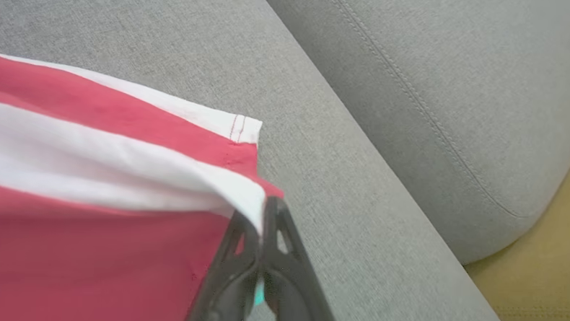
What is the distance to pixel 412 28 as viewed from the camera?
1.380 feet

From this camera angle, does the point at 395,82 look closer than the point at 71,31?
No

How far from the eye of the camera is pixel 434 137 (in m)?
0.413

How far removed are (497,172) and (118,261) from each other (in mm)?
411

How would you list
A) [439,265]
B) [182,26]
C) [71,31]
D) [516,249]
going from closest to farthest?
1. [71,31]
2. [182,26]
3. [439,265]
4. [516,249]

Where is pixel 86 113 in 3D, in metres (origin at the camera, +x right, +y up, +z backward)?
(-0.105, 0.025, -0.181)

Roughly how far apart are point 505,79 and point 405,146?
0.518ft

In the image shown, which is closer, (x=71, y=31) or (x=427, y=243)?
(x=71, y=31)

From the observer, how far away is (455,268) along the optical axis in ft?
0.992

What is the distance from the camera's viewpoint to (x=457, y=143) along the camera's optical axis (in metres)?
0.413

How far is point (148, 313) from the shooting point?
0.555 feet

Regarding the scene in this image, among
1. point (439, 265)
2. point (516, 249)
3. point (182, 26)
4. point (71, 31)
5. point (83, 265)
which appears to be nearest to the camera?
point (83, 265)

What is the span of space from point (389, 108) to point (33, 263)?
0.370 metres

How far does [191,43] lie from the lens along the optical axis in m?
0.245

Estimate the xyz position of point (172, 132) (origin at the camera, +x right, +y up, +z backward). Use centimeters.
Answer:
(-6.5, 1.6, -20.2)

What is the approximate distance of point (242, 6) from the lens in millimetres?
294

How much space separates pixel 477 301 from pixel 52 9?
375 millimetres

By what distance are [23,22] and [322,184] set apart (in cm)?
20.8

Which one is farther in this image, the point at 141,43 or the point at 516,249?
the point at 516,249

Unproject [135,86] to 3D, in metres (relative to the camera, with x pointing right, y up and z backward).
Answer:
(-0.088, 0.044, -0.205)

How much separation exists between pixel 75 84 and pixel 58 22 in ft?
0.170

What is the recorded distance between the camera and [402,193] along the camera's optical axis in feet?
1.000

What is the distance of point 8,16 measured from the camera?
0.622 feet
